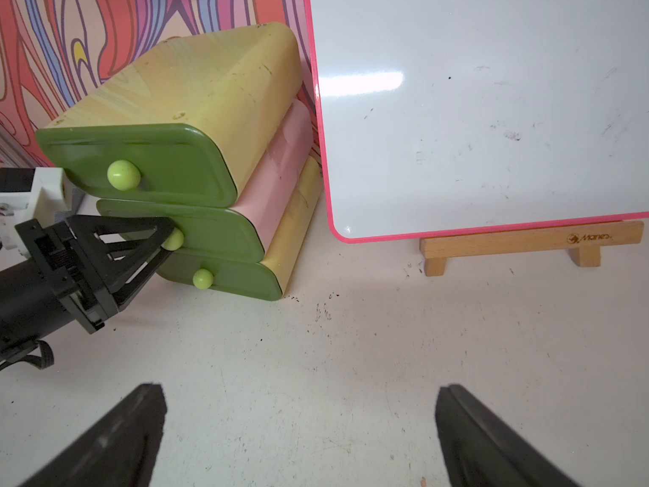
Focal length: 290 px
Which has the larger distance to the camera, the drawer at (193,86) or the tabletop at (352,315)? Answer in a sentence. Measured from the camera, the farther of the drawer at (193,86) and the tabletop at (352,315) is the tabletop.
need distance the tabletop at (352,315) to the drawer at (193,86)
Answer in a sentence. In the real scene, the tabletop at (352,315) and the drawer at (193,86) are separated by 269 mm, point to point.
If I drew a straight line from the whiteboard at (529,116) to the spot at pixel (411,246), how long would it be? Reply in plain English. Straight-line distance, the whiteboard at (529,116) to the spot at pixel (411,246): 176 mm.
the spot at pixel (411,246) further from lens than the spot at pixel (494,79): yes
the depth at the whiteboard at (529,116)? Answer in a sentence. The z-distance from the camera to the whiteboard at (529,116) is 287 mm.
